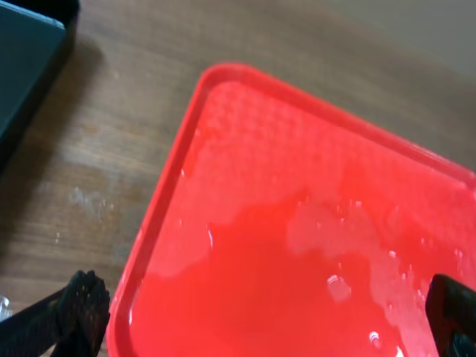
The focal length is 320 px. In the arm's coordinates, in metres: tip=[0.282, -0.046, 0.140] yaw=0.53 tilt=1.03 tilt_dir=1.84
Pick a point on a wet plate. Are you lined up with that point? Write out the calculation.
Wet plate: pixel (311, 216)
Where the gripper would land if it went straight down: (178, 330)
Gap right in the picture: about 0.110 m
Gap up in the picture: about 0.100 m
Picture right, in the arm's axes = (cos(yaw), sin(yaw)) = (cos(0.53), sin(0.53)) = (0.863, 0.506)
Picture up, in the arm's axes = (-sin(yaw), cos(yaw)) = (-0.506, 0.863)
Move = gap right * picture right + gap up * picture up = 0.110 * (0.863, 0.506) + 0.100 * (-0.506, 0.863) = (0.044, 0.142) m
Goal = tip + move = (0.282, -0.046) + (0.044, 0.142) = (0.326, 0.096) m
Length of the move = sqrt(0.044^2 + 0.142^2) = 0.149 m
Lined up (within 0.02 m)? 0.149 >= 0.02, so no
